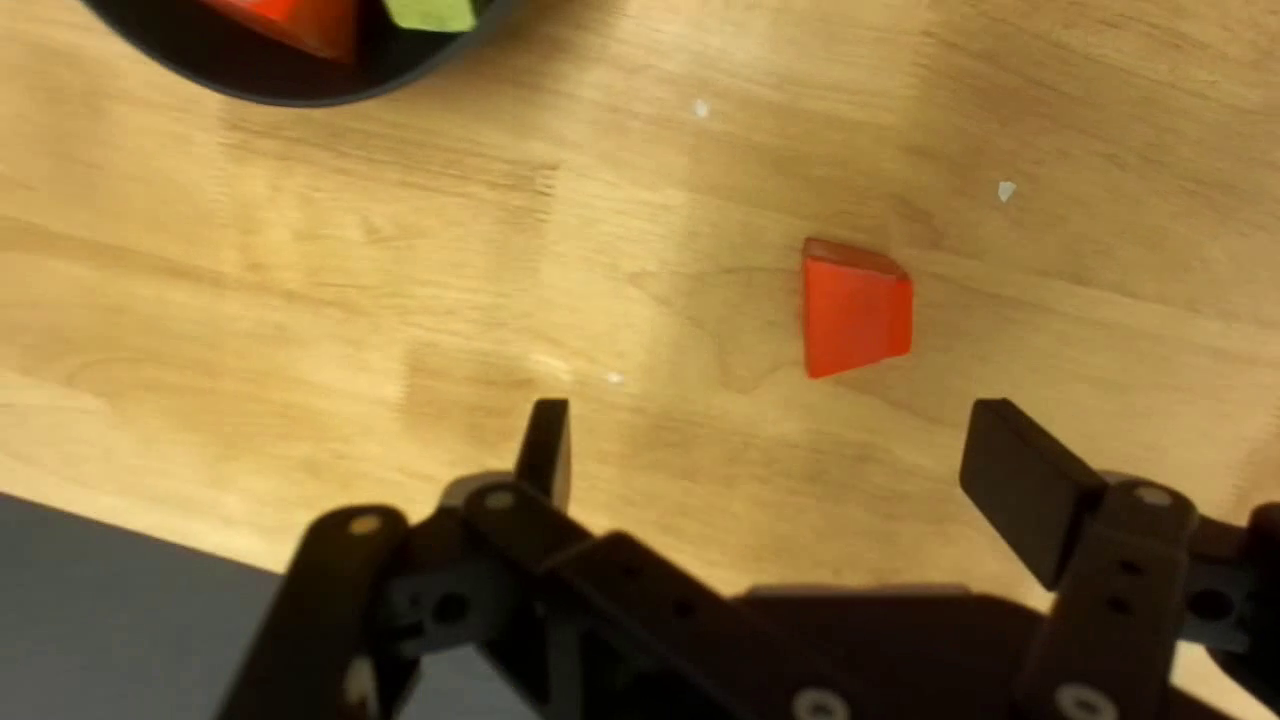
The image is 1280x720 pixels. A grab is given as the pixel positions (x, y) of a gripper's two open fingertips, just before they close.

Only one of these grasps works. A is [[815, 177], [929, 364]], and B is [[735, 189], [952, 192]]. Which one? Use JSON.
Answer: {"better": "A", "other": "misses"}

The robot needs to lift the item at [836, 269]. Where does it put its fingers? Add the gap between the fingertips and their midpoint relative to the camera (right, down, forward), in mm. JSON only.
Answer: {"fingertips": [[763, 325], [935, 264]], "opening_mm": 61, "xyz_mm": [72, -24, 258]}

